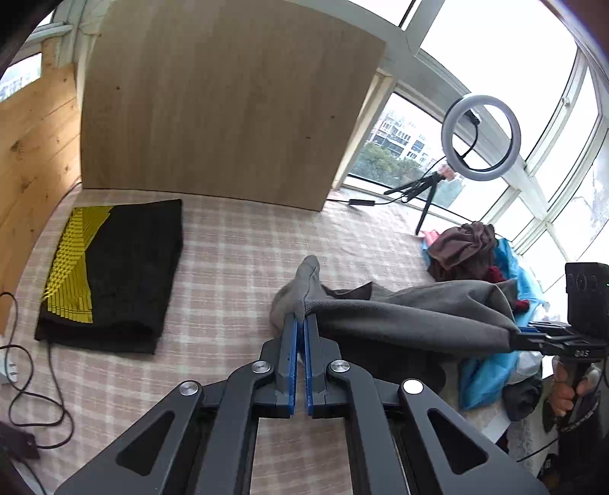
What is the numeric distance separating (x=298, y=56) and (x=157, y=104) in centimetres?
26.6

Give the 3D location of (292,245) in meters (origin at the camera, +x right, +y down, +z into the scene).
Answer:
(-0.017, -0.021, 0.421)

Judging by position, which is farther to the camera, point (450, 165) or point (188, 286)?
point (450, 165)

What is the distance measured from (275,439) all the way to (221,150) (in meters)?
0.468

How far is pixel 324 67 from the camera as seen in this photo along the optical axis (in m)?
0.320

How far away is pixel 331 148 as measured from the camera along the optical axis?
435 millimetres

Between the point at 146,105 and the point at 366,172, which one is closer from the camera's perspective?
the point at 146,105

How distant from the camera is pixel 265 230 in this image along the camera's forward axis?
16.58 inches

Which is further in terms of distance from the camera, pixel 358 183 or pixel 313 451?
pixel 358 183

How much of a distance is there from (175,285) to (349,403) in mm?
299

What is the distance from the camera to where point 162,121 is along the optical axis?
31.8 centimetres

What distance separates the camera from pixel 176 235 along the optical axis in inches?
12.86

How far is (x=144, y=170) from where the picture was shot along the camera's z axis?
1.200 ft

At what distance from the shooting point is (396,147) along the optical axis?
61.1 centimetres

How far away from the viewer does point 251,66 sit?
0.296m

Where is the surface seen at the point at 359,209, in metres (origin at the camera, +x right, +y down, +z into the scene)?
(0.153, -0.125, 0.591)

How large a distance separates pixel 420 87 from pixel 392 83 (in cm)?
6.8

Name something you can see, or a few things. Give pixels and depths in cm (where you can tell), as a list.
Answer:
- grey garment (411, 316)
- checked cloth (236, 244): 37.7 cm
